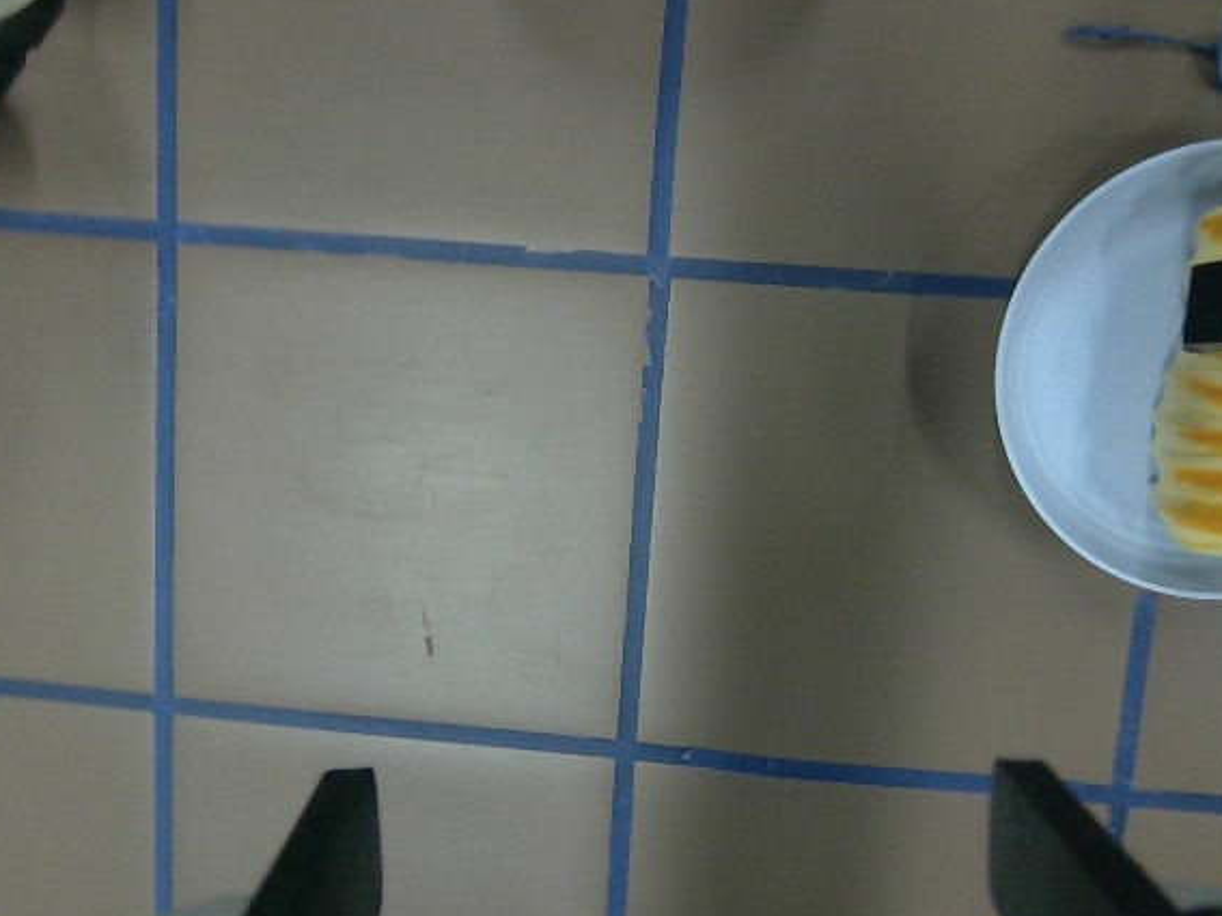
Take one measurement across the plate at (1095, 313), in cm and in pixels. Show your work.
True span ≈ 18.7 cm
Edge pixels: (1140, 164), (1140, 585)
Apparent span = 585 − 164 = 421 px
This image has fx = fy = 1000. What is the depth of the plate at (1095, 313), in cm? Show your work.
Depth = focal length × true span / apparent span = 1000 × 18.7 / 421 = 44.4 cm
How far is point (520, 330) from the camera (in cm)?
48.6
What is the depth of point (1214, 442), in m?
0.44
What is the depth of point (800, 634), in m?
0.49
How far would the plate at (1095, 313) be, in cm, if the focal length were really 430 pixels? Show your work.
Depth = focal length × true span / apparent span = 430 × 18.7 / 421 = 19.1 cm
